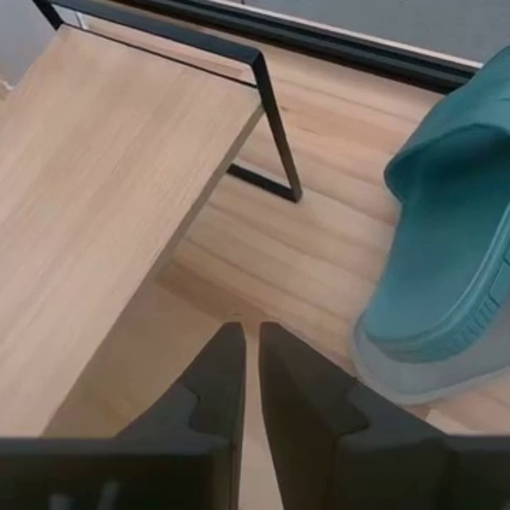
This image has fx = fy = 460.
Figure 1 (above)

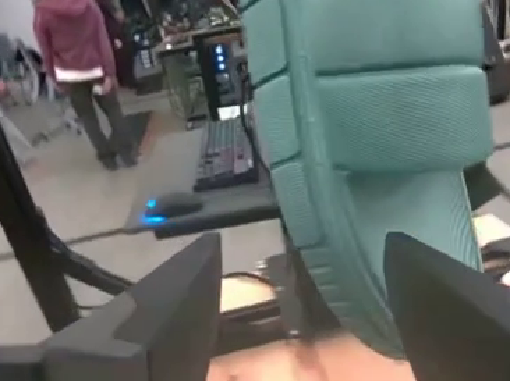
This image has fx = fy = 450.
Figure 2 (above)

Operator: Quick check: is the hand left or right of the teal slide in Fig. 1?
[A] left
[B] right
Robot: [A]
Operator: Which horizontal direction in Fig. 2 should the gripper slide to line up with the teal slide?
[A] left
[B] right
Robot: [B]
